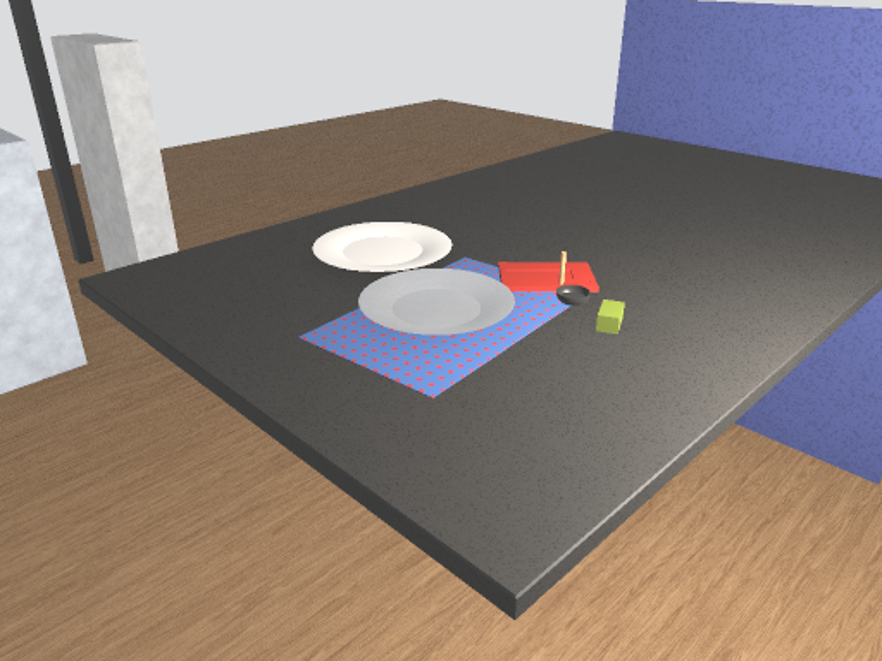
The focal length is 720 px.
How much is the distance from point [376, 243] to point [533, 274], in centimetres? 31 cm
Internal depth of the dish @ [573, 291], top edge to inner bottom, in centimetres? 1 cm
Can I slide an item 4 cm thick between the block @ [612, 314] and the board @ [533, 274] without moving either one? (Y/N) Y
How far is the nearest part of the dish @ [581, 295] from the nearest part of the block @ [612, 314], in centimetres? 3 cm
